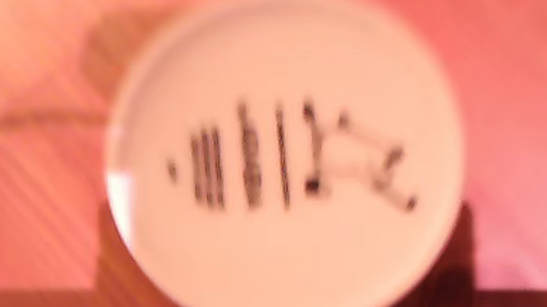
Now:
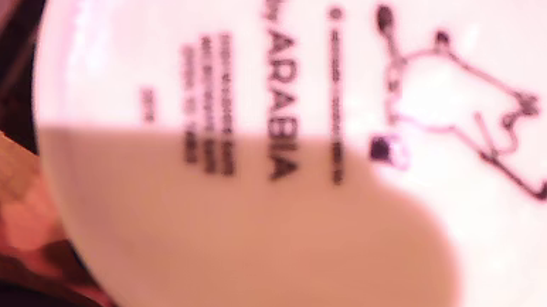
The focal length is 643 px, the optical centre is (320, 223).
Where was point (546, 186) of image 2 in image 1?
moved
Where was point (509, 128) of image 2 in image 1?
moved
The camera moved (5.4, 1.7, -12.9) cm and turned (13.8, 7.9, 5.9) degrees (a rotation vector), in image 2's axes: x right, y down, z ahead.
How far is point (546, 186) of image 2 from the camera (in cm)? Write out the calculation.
Match in image 1: it moved, so can't triangulate
Depth ≈ 7.6 cm
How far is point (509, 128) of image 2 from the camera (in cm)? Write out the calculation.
Match in image 1: it moved, so can't triangulate
Depth ≈ 7.6 cm
